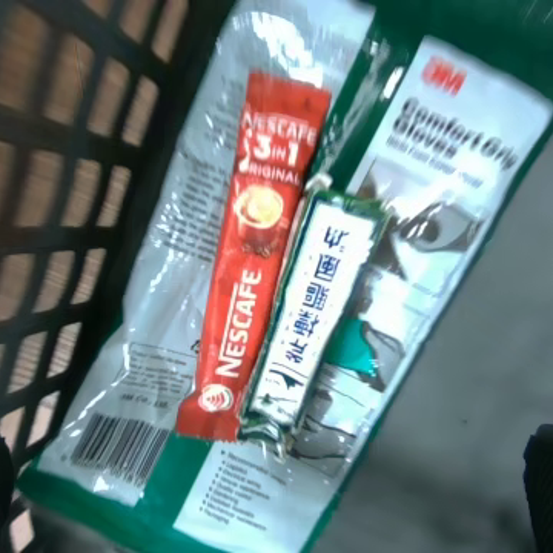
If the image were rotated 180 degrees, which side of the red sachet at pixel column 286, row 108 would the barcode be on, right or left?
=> Right
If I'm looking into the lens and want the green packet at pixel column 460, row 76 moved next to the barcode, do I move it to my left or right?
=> Right
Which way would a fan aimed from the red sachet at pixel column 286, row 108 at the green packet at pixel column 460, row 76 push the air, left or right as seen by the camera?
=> Right
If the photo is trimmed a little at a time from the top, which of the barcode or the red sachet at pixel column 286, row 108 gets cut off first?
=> The red sachet
